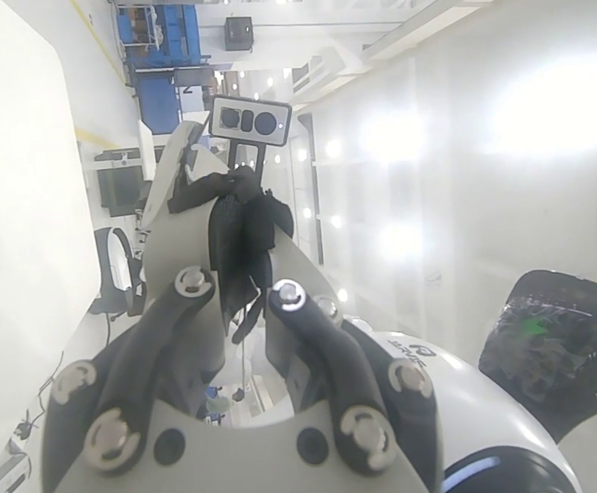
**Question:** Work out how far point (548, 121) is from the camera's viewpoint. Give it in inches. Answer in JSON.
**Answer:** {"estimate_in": 106}

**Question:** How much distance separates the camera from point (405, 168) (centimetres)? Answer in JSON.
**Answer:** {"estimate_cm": 460}

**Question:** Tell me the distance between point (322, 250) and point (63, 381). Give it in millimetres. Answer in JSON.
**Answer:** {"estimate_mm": 6871}

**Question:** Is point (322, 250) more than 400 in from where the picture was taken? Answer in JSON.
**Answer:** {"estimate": false}

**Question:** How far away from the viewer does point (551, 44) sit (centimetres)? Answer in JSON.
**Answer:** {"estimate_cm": 280}

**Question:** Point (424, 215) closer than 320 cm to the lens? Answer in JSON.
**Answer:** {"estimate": false}

